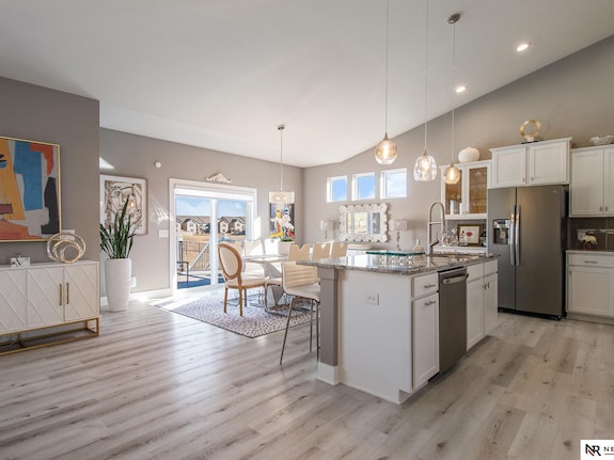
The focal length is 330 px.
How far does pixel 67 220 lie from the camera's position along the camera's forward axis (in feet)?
13.2

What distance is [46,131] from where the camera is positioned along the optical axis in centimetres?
387

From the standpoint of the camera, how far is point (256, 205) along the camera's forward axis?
746 cm

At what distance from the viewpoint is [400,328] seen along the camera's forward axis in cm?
223

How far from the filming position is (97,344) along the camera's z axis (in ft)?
11.8

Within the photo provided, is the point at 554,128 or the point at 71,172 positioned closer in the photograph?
the point at 71,172

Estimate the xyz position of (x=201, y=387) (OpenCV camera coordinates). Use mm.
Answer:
(-801, 1201, 2563)

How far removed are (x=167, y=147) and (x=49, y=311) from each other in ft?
11.2

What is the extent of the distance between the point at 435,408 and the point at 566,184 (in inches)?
150

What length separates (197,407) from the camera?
2.28 m

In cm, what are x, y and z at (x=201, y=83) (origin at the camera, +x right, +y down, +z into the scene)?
(-128, -178, 411)

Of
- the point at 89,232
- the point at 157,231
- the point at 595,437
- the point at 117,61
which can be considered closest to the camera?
the point at 595,437

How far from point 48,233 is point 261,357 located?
281 cm

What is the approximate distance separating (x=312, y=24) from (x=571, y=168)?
3884mm

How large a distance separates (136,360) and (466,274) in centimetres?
308

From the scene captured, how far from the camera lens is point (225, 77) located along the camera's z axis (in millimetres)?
4049

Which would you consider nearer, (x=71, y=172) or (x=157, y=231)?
(x=71, y=172)

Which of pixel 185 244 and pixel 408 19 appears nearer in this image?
pixel 408 19

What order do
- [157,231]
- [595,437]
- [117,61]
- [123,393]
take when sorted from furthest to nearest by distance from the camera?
[157,231] → [117,61] → [123,393] → [595,437]

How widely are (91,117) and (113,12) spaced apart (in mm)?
1694

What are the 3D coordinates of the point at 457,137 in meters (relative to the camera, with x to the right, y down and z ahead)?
(2.65, -1.63, 5.79)

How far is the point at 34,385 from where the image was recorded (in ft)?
8.75

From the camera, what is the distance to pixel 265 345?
3472 millimetres
